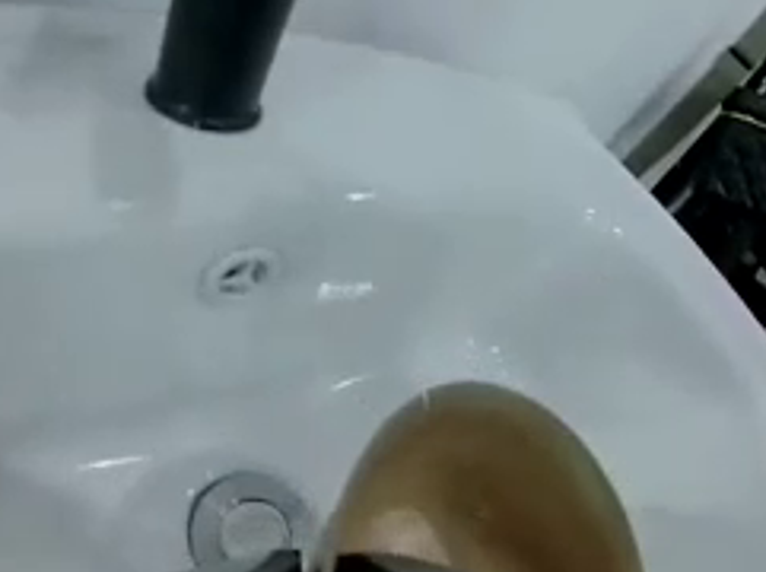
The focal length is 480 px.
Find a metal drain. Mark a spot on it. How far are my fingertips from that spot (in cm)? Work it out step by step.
Where the fingertips would meet: pixel (350, 546), depth ≈ 11.0 cm
Metal drain: pixel (249, 519), depth ≈ 22.3 cm
Forward = object depth - fingertip depth = 22.3 - 11.0 = 11.3 cm
Right of the fingertips ≈ -4.1 cm
Down from the fingertips ≈ 4.1 cm
Distance = √(forward² + right² + down²) = √(11.3² + (-4.1)² + 4.1²) = 12.7 cm
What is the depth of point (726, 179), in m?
0.39
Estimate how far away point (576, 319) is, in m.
0.28
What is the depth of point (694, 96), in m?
0.40
